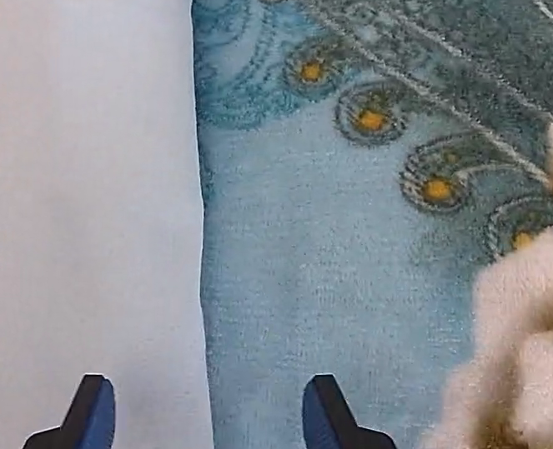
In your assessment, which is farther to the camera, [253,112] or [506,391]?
[253,112]

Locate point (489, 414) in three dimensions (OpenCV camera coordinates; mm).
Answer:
(59, 49, 123)

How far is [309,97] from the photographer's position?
16.0cm

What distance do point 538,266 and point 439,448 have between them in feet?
0.18

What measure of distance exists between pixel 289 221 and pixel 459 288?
0.177 feet

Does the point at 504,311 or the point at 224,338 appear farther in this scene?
the point at 224,338

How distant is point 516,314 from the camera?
12.6 cm

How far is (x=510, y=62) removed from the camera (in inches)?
5.59

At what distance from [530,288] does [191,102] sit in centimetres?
12.0

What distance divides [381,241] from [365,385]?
40 mm

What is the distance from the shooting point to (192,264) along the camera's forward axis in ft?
0.50

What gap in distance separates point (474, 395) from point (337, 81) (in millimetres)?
102

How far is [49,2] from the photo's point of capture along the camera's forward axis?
6.56 inches

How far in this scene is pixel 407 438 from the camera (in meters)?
0.13

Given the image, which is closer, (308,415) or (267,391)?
(308,415)

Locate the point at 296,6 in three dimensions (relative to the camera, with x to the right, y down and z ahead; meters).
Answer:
(0.009, -0.076, 0.168)

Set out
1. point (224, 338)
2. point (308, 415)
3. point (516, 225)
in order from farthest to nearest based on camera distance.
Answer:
1. point (224, 338)
2. point (516, 225)
3. point (308, 415)

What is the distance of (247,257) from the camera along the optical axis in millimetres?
155

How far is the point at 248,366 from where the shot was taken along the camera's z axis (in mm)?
148

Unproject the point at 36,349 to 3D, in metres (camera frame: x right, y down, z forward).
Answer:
(-0.079, 0.041, 0.153)

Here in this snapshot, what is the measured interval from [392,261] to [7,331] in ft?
0.42

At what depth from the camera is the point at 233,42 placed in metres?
0.17

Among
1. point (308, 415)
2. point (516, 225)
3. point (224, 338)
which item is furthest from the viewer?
point (224, 338)
